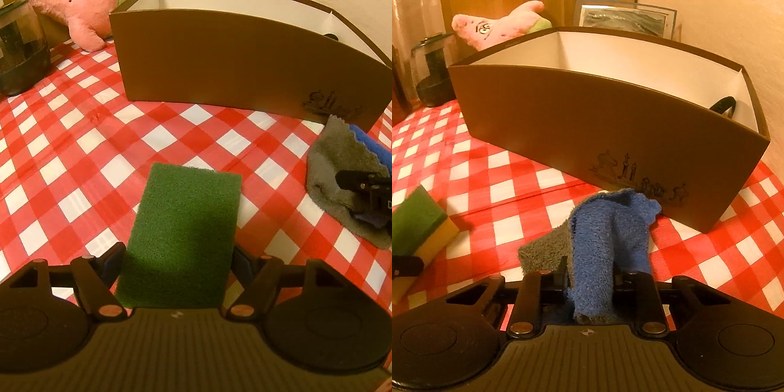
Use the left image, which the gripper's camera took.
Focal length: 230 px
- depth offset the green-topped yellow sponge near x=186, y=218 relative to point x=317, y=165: -2.3 inches.
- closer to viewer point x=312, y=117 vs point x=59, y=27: Point x=312, y=117.
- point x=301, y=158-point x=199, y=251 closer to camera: Point x=199, y=251.
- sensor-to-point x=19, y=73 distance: 9.2 inches.
